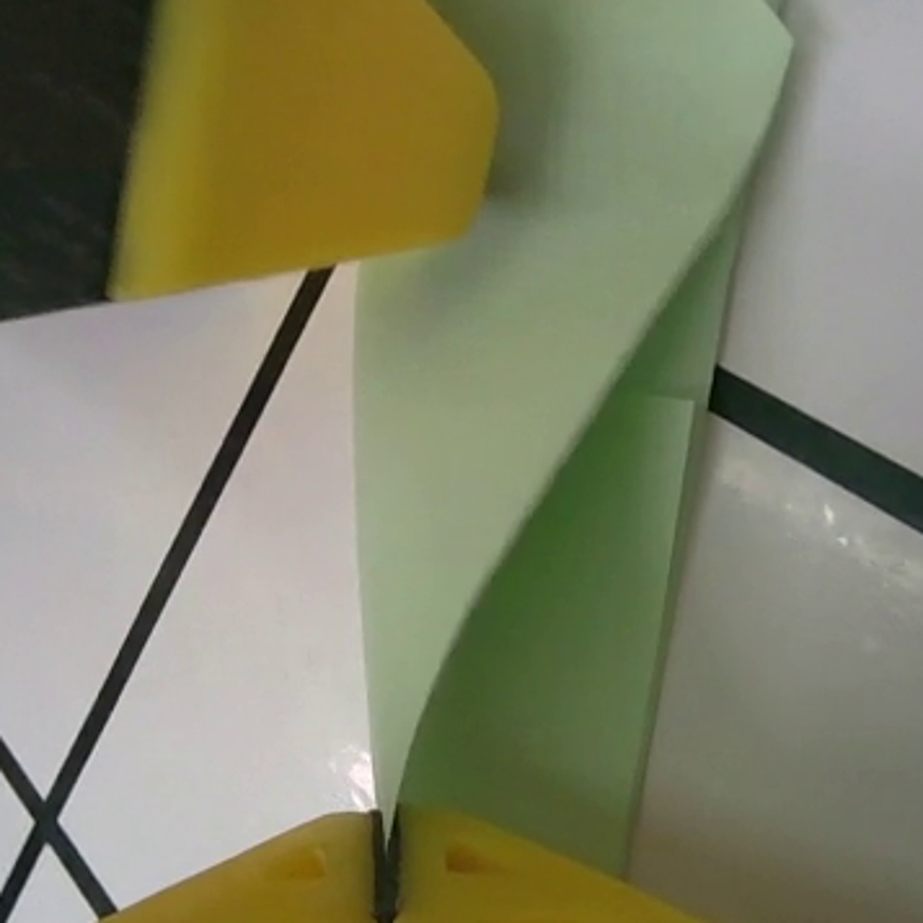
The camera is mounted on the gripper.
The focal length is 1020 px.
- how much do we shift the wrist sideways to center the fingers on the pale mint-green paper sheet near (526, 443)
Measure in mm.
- From here, 14 mm to the right.
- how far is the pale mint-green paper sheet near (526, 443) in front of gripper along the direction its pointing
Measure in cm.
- 2.9 cm ahead.
